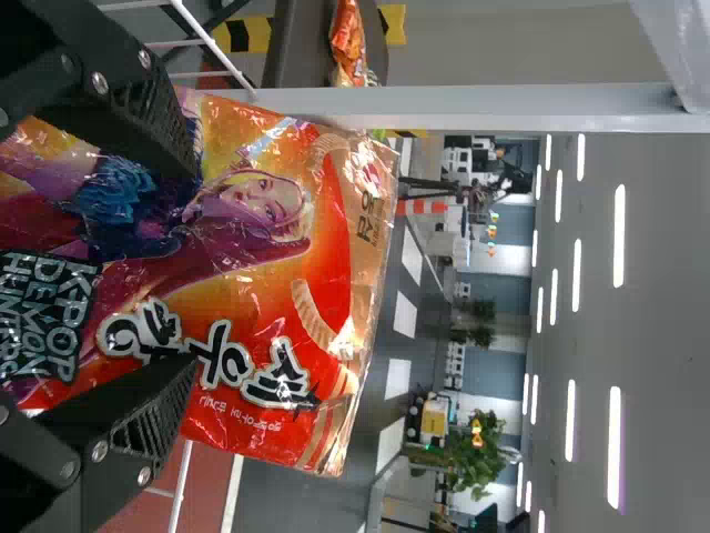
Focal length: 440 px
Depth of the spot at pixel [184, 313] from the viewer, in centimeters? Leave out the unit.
17.0
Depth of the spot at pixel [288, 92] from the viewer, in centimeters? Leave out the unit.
22.4
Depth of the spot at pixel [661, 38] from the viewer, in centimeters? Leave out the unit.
14.1
